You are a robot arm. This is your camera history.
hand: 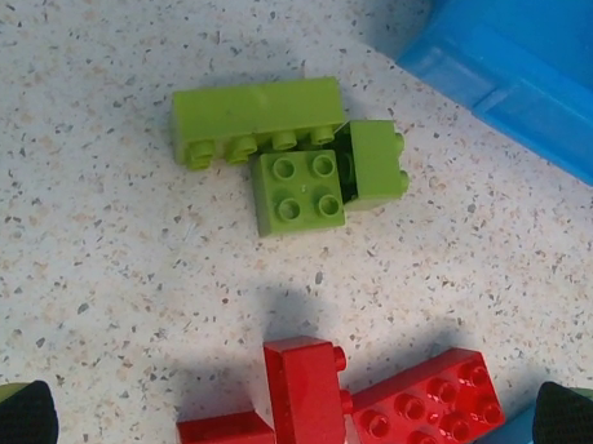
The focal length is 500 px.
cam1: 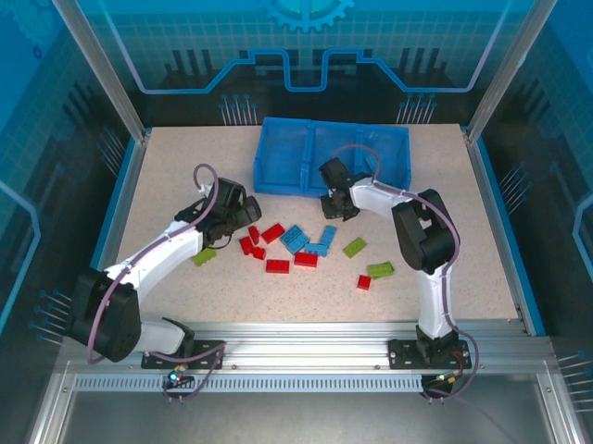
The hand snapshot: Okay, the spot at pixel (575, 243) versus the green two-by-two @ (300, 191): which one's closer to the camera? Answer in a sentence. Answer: The green two-by-two @ (300, 191) is nearer.
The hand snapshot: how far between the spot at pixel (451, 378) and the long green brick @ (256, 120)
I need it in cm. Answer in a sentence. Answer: I get 13.1 cm.
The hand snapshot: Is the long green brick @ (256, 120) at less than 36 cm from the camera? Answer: Yes
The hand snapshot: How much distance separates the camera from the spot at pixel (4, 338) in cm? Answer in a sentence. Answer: It's roughly 17.9 cm from the lens.
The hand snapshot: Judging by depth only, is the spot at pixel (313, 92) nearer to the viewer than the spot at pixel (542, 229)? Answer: Yes
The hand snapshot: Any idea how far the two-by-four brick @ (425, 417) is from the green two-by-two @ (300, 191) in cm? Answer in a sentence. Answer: They're about 10.4 cm apart.
